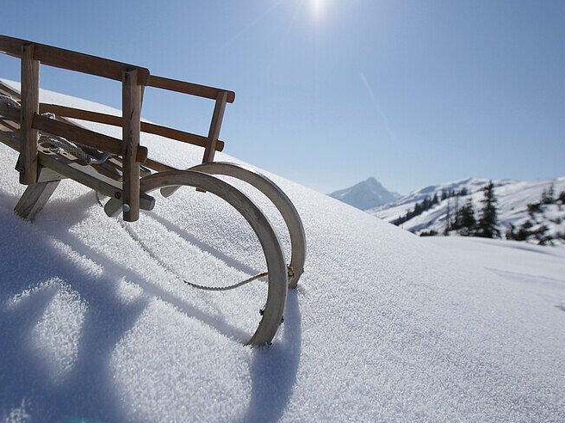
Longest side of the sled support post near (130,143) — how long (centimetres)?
About 24.6 cm.
